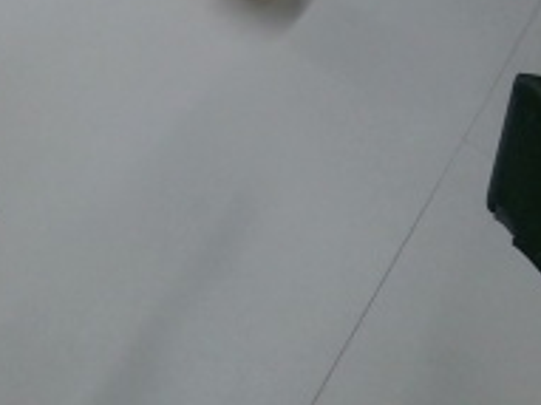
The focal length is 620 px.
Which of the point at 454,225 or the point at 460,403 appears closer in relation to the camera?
the point at 460,403

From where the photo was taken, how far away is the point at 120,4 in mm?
243

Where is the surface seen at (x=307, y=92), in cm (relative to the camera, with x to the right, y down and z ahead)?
(1.4, -4.3, 24.0)

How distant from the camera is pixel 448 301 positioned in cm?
21.0

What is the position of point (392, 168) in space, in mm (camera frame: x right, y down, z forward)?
(44, -13, 231)

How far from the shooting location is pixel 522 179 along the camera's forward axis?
0.098 meters

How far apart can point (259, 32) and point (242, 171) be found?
0.068 meters

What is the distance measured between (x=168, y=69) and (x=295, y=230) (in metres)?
0.080

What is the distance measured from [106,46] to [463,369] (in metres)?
0.168

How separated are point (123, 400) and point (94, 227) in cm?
5.4

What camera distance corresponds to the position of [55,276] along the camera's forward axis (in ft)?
0.607

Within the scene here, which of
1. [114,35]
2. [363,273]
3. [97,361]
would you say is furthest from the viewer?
[114,35]

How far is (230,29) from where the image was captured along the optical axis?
24.8cm

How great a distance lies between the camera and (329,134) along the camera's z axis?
0.233 m

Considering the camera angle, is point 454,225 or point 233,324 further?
point 454,225

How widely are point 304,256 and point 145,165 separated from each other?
62 millimetres

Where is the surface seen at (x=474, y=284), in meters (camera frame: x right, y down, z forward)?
(0.067, 0.027, 0.215)

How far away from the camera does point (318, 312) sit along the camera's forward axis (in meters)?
0.198

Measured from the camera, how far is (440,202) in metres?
0.228

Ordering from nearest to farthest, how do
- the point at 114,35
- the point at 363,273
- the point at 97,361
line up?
the point at 97,361 → the point at 363,273 → the point at 114,35

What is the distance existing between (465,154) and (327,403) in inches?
4.36

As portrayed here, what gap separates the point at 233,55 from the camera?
242 millimetres
